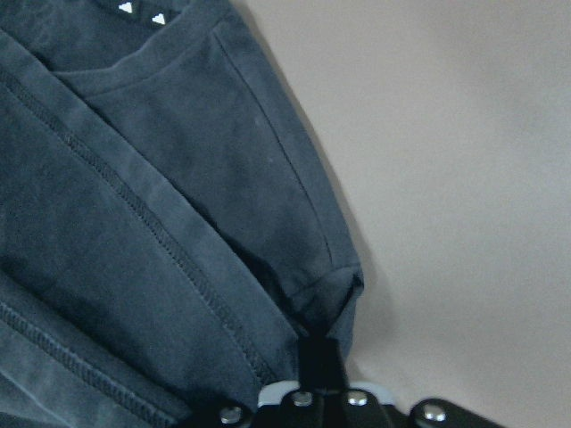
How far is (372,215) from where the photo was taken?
0.600 ft

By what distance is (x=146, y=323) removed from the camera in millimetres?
182

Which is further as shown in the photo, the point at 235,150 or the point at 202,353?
the point at 235,150

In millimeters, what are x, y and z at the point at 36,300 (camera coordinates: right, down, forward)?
(-114, 40, 188)

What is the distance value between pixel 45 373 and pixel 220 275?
0.081m

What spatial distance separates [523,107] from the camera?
0.600 feet

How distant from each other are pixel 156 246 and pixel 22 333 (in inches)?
2.57

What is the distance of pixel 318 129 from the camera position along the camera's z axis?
19.9cm

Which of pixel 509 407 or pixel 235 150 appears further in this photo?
pixel 235 150

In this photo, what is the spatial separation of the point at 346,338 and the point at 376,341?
0.042ft

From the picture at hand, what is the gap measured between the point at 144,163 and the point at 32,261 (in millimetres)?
72

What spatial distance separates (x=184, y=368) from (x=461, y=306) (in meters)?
0.118

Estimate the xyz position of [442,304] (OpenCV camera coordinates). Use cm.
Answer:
(6.4, 3.7, 16.8)

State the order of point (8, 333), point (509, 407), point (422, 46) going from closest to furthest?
1. point (509, 407)
2. point (8, 333)
3. point (422, 46)

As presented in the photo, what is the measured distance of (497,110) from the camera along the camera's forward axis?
18.5cm

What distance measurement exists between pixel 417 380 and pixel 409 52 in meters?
0.151

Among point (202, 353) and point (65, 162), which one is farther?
point (65, 162)

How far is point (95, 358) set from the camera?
17.1 centimetres

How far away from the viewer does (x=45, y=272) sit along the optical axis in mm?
196

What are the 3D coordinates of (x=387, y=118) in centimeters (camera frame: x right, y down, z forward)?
(4.8, -4.5, 19.5)

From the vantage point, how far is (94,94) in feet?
0.694

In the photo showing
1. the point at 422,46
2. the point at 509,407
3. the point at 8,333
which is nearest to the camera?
the point at 509,407

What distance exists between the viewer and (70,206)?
7.93 inches
